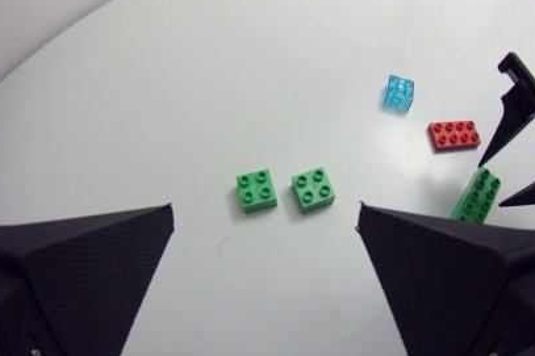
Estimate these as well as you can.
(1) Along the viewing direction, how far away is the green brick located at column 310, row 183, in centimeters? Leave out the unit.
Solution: 26.3
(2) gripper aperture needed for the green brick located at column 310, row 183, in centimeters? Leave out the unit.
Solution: 3.1
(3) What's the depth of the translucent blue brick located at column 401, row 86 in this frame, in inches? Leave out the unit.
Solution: 12.3
